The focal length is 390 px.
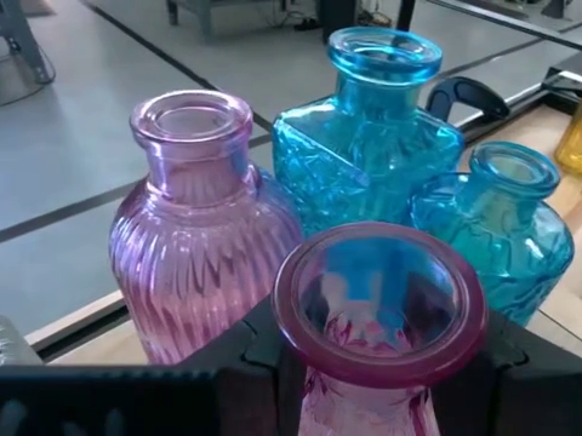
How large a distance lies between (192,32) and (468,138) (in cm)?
354.5

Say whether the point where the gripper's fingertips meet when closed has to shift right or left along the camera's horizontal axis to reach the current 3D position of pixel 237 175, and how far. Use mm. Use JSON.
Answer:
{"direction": "left", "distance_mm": 35}

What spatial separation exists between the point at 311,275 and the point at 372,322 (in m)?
0.02

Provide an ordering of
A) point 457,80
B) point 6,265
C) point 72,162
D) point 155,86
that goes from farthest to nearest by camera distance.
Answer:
point 155,86 → point 72,162 → point 6,265 → point 457,80

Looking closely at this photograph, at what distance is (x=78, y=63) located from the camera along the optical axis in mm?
2886

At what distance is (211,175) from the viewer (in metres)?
0.10

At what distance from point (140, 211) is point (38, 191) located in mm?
1972

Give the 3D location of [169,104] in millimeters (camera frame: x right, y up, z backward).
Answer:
(-30, 28, -101)

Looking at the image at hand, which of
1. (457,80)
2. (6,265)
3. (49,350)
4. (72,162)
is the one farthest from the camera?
(72,162)

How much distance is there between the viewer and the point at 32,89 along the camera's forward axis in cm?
255.7

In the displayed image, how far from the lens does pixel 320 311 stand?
0.09m

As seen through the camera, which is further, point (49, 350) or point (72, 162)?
point (72, 162)

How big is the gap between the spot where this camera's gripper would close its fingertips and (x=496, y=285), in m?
0.05

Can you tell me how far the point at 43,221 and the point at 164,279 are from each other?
180.2 centimetres

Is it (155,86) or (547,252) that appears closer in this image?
(547,252)

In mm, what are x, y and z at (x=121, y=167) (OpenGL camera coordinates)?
(-787, 236, -1933)

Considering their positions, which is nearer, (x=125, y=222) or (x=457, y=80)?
(x=125, y=222)

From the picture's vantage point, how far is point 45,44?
3142 mm

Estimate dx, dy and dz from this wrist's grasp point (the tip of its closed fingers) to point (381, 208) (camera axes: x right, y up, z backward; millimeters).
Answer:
(16, 24, -50)

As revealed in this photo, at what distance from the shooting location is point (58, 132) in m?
2.16

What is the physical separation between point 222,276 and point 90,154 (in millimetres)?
2164

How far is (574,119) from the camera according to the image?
1.282 ft

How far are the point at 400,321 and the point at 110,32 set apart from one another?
12.987 ft

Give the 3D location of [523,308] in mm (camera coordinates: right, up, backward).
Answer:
(82, -32, -130)

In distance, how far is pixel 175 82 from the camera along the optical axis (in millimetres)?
2675

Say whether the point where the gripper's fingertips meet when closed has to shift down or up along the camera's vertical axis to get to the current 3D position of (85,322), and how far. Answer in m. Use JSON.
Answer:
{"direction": "down", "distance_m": 0.039}

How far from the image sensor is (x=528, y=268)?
122mm
